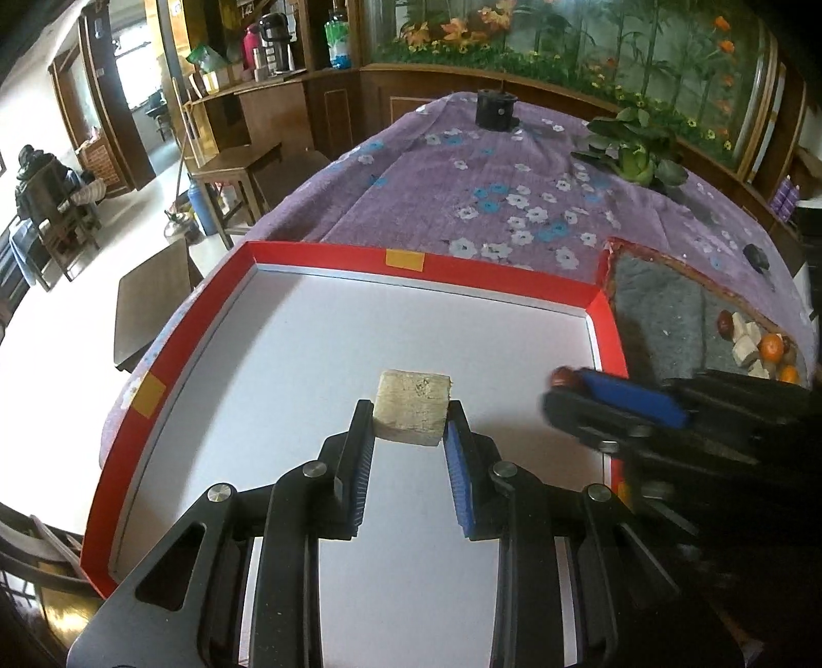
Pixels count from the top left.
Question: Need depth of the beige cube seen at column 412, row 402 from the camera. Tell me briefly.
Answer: 10.8 centimeters, roughly.

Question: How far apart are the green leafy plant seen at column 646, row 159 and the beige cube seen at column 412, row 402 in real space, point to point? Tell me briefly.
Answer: I get 45.7 centimeters.

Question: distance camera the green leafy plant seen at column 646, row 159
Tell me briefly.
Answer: Maybe 28.9 centimeters.

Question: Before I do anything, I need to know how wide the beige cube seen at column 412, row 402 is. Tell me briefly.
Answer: 2.5 centimeters, roughly.

